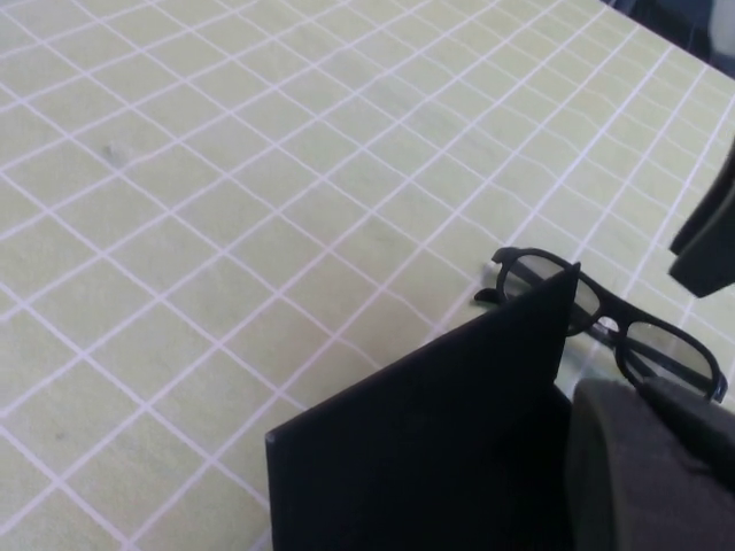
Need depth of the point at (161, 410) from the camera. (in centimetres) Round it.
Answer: 31 cm.
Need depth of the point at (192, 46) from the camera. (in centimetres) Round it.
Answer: 50 cm.
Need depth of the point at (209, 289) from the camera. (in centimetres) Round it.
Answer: 36 cm.
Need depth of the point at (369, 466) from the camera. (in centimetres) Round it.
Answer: 26 cm.
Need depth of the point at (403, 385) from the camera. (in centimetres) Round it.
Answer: 25 cm.
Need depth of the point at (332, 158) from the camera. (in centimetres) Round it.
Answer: 46 cm.
